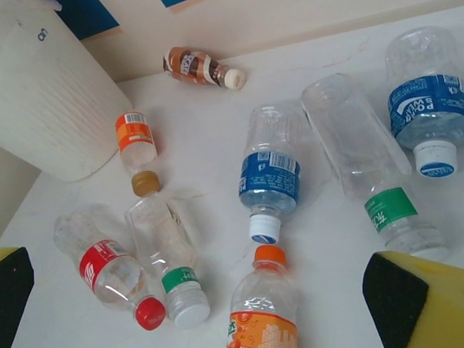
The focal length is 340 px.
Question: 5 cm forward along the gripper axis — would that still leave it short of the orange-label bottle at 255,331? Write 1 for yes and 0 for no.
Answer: 1

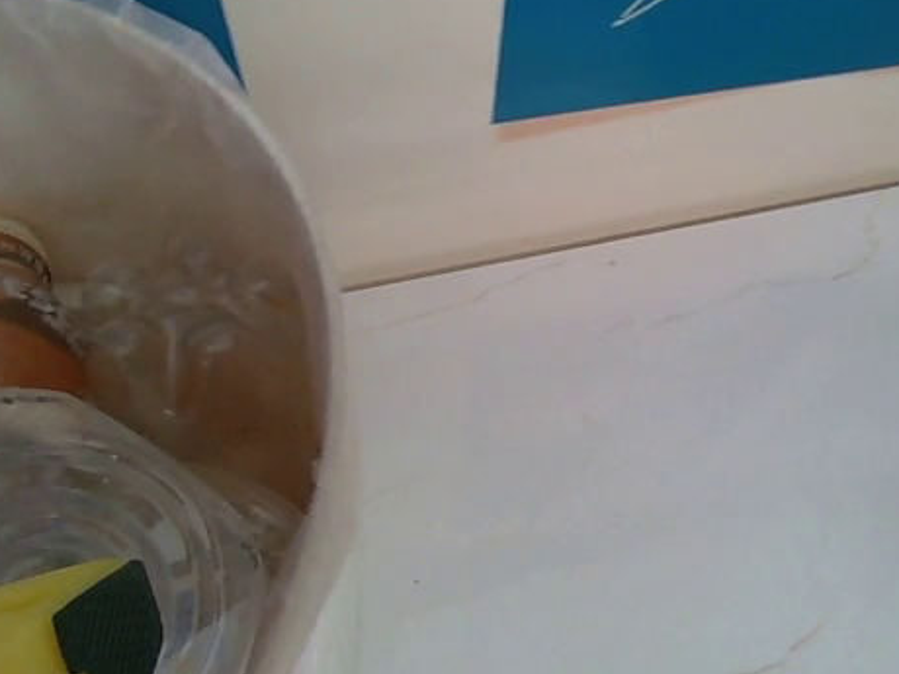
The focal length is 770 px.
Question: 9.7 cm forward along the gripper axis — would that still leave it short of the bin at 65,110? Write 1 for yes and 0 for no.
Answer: 1

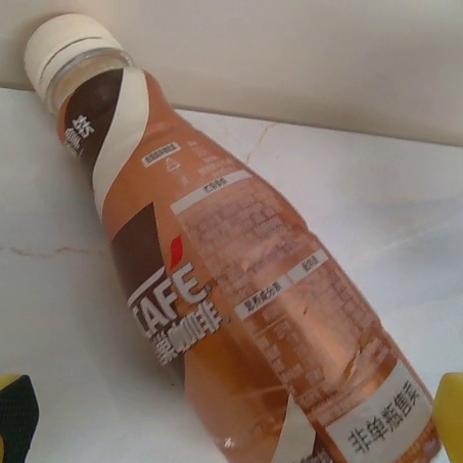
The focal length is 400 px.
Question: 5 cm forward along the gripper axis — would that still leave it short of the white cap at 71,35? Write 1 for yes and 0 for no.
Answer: 1

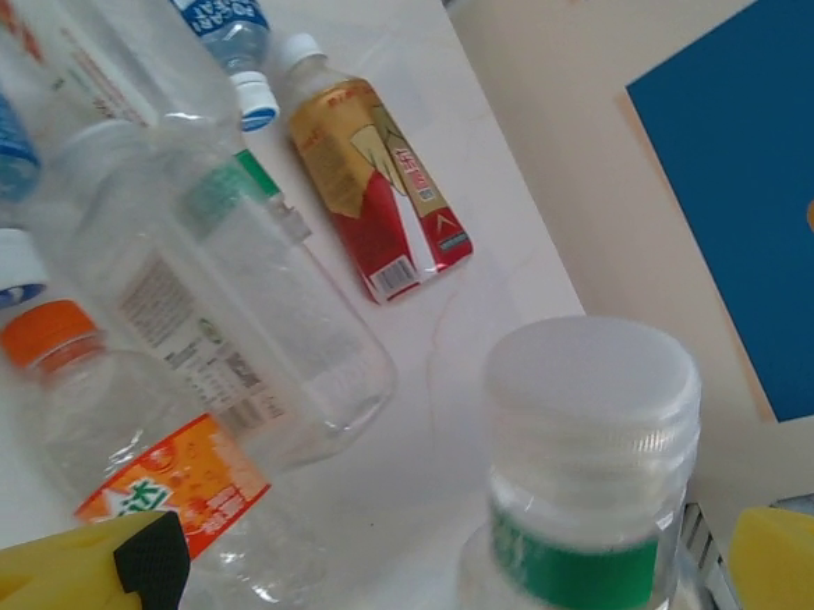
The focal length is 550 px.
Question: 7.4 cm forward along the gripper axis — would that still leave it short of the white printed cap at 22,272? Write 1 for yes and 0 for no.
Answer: 1

